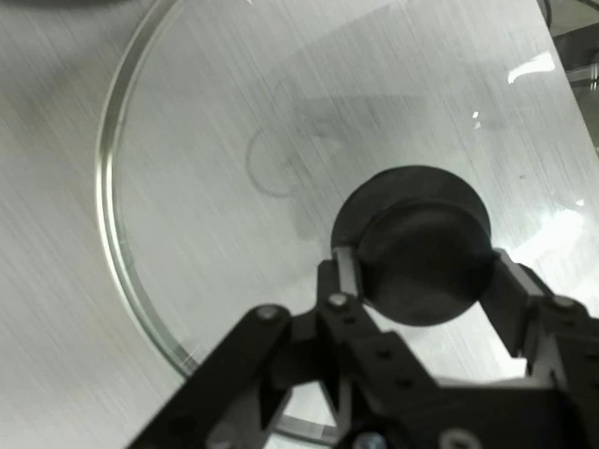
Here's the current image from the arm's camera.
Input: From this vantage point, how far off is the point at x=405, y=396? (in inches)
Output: roughly 3.3 in
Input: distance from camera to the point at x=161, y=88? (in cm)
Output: roughly 29.4 cm
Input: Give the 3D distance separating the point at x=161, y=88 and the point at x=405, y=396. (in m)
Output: roughly 0.262 m
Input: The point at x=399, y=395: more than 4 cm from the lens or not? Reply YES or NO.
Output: YES
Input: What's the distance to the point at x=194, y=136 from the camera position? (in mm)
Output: roughly 299 mm
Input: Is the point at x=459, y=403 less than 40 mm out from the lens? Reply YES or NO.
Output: NO
